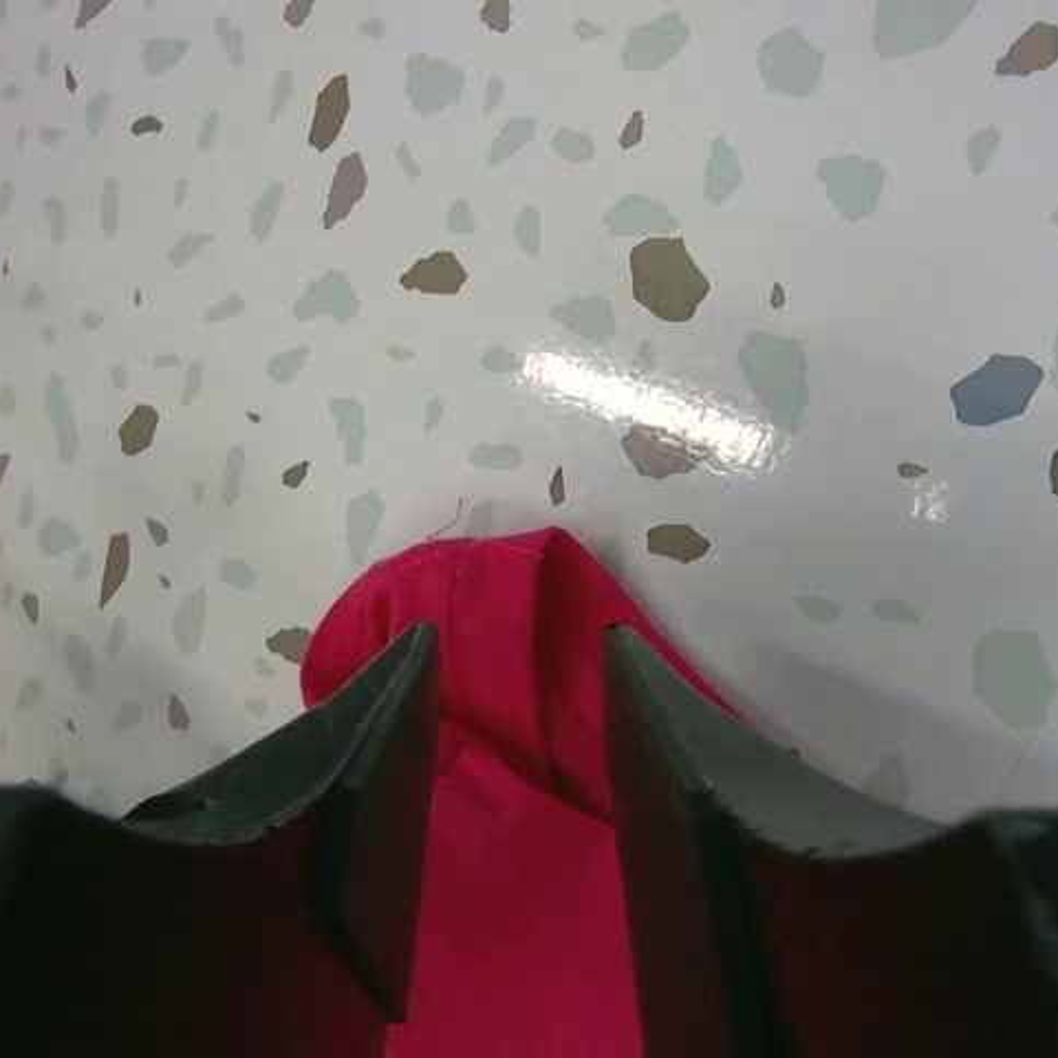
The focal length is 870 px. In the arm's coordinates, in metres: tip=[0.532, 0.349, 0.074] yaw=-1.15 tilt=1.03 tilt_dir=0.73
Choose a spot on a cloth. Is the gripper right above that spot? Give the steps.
Cloth: at (521, 942)
Where the gripper would land: (611, 640)
Gap right in the image ≈ -0.021 m
Gap up in the image ≈ -0.066 m
Image right, in the arm's axes = (cos(yaw), sin(yaw)) = (cos(-1.15), sin(-1.15)) = (0.408, -0.913)
Image up, in the arm's axes = (-sin(yaw), cos(yaw)) = (0.913, 0.408)
Move = gap right × image right + gap up × image up = -0.021 × (0.408, -0.913) + (-0.066) × (0.913, 0.408) = (-0.069, -0.008) m
Goal = tip + move = (0.532, 0.349) + (-0.069, -0.008) = (0.463, 0.341) m
Length of the move = √((-0.069)² + (-0.008)²) = 0.069 m
Lined up (within 0.02 m)? 0.069 ≥ 0.02, so no
